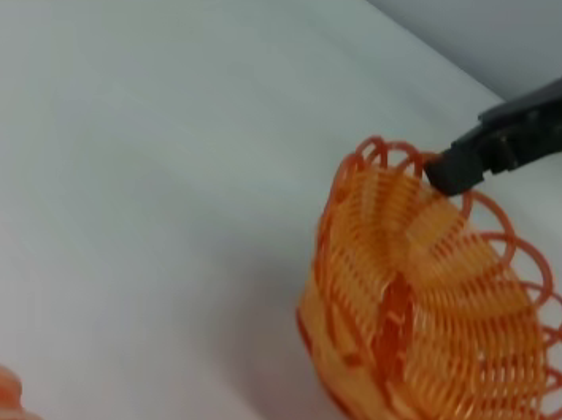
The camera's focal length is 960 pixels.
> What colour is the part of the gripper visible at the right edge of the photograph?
The visible part of the gripper is black.
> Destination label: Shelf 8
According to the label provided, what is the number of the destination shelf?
The destination is shelf number 8.
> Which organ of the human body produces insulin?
The pancreas
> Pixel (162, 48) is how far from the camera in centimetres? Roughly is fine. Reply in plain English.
The estimated depth of pixel (162, 48) from the camera is 65 centimeters.
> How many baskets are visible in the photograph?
One basket
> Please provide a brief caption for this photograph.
Orange woven basket on a pale surface
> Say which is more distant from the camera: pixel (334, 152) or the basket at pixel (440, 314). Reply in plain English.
Between pixel (334, 152) and the basket at pixel (440, 314), the object deeper in the scene is pixel (334, 152).
